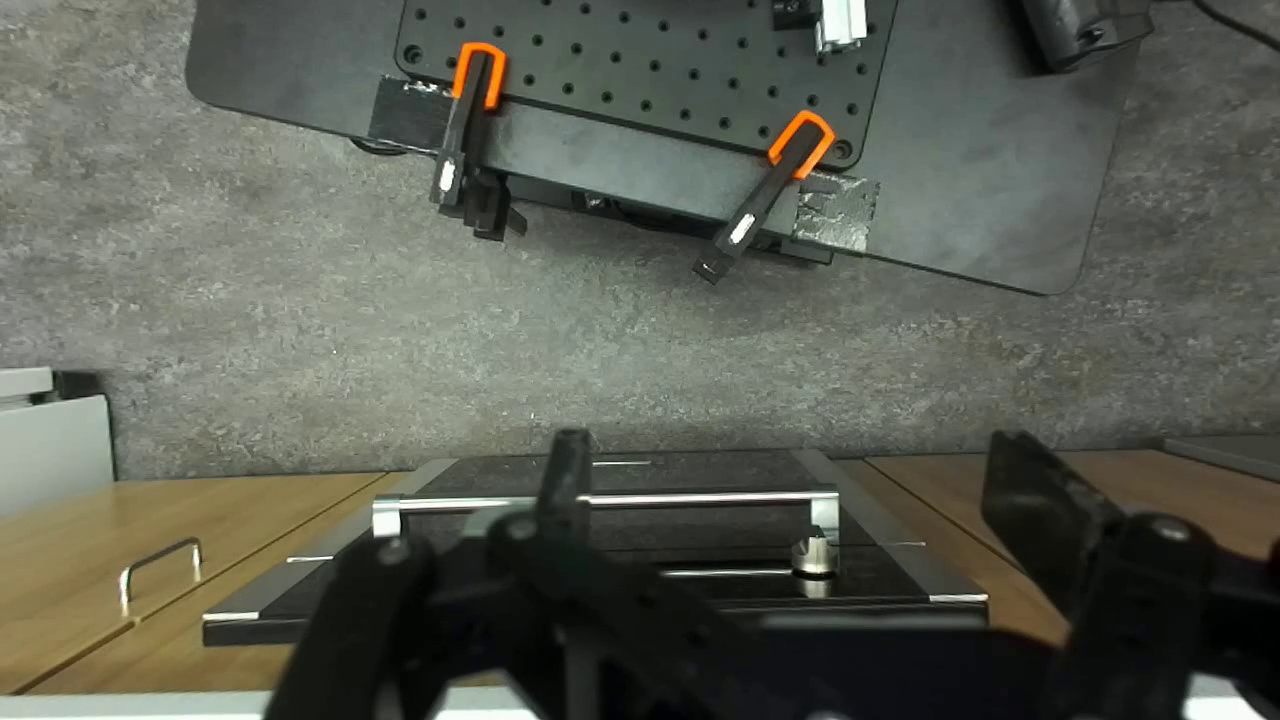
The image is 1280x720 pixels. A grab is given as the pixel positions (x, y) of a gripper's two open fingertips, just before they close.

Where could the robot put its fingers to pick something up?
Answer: [[440, 126], [496, 140]]

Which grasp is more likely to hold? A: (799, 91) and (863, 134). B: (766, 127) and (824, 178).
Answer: B

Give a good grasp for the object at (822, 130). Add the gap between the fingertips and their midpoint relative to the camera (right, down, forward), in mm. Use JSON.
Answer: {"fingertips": [[747, 173], [792, 208]], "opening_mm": 36, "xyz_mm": [81, -109, 469]}

